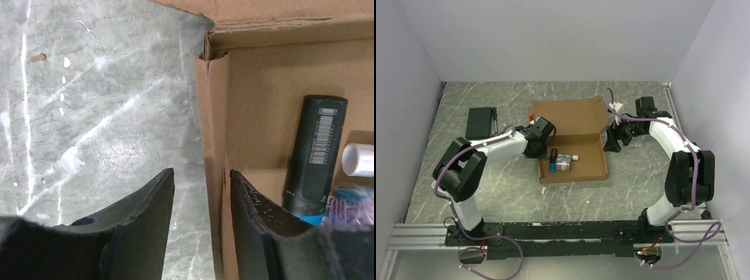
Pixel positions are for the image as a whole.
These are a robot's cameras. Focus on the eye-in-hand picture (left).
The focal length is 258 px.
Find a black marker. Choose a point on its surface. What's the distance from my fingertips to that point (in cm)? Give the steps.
Where the fingertips would meet: pixel (201, 174), depth ≈ 14.9 cm
Black marker: pixel (316, 149), depth ≈ 14.6 cm
Ahead = object depth − fingertip depth = 14.6 − 14.9 = -0.3 cm
Right of the fingertips ≈ 6.5 cm
Down from the fingertips ≈ -1.4 cm
Straight-line distance = √(ahead² + right² + down²) = √((-0.3)² + 6.5² + (-1.4)²) = 6.7 cm
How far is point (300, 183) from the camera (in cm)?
15.3
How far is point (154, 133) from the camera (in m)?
0.159
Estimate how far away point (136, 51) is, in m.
0.140
